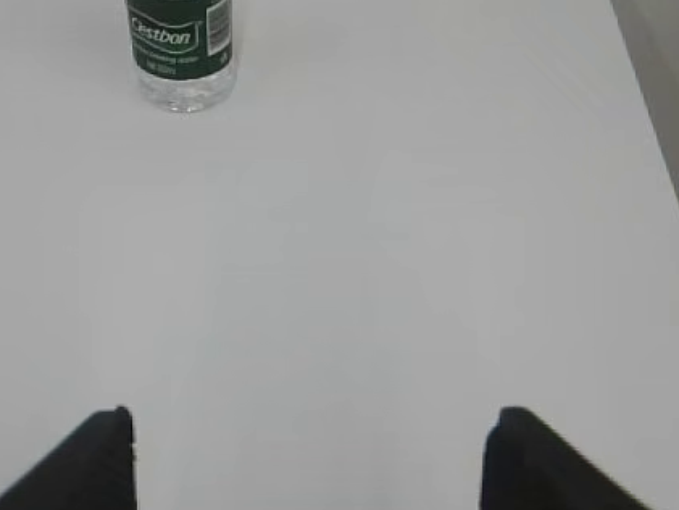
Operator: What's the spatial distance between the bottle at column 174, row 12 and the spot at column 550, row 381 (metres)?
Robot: 0.258 metres
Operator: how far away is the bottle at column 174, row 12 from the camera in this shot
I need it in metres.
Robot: 0.401 metres
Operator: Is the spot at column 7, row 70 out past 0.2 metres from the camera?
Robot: yes
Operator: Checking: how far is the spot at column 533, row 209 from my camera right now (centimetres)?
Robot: 43.8 centimetres
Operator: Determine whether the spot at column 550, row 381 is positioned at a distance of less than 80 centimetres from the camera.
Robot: yes
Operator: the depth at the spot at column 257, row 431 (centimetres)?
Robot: 34.2 centimetres
